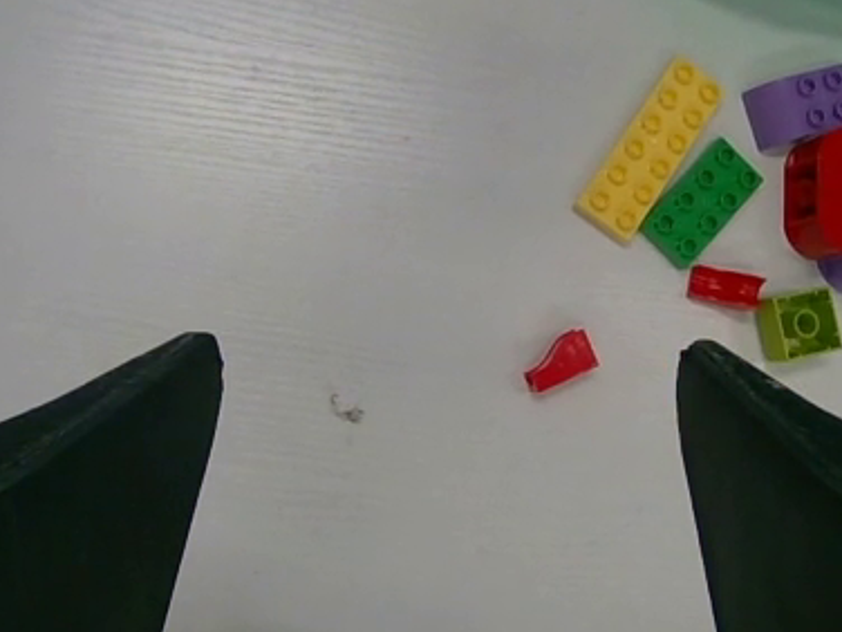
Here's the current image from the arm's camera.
**Suppose the lime brick located at (798, 323) gets bumped rightward in the photo. Does that move it toward the centre?**
No

**Sliding the camera sideways to centre the lime brick located at (798, 323), which way should it move, right or left?**
Right

**Hand placement for shoving the green brick located at (702, 202) toward the gripper: left or right side of it, from the camera's view?**
Right

